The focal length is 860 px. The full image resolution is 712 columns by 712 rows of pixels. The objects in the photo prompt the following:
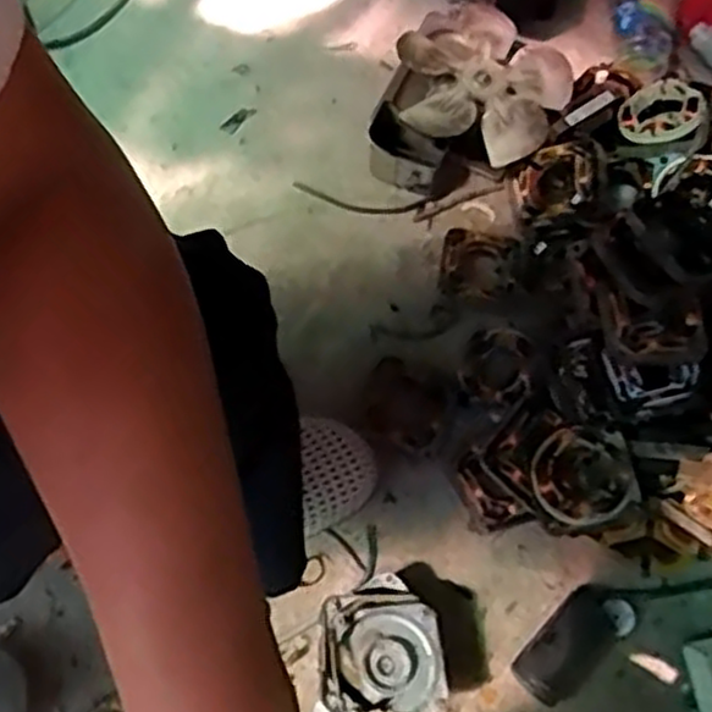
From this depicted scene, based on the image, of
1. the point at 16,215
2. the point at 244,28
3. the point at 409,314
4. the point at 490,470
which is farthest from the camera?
the point at 244,28

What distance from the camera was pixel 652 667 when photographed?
764mm

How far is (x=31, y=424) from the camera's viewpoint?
0.944 ft

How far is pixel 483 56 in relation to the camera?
34.47 inches

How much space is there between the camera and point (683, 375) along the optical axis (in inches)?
29.46

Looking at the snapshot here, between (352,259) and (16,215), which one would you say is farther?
(352,259)

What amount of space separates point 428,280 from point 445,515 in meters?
0.229

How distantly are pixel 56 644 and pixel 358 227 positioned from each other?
1.579ft

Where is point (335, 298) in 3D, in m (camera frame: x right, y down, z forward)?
(-0.022, -0.060, 0.878)

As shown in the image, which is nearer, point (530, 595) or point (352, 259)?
point (530, 595)

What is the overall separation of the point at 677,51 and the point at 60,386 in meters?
0.858

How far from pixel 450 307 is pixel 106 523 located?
2.019 ft

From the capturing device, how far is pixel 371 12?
97.2 centimetres

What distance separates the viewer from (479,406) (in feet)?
2.653

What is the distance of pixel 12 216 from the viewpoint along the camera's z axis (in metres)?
0.272

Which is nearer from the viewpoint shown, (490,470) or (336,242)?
(490,470)

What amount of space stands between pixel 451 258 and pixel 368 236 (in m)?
0.097

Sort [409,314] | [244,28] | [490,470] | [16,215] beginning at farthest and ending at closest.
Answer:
[244,28] > [409,314] > [490,470] > [16,215]

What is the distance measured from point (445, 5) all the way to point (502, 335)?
0.396 m

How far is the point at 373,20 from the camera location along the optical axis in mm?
967

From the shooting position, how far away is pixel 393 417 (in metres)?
0.784

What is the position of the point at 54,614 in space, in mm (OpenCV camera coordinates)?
(-260, 220, 758)

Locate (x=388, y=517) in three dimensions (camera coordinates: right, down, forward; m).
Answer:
(0.029, 0.144, 0.804)
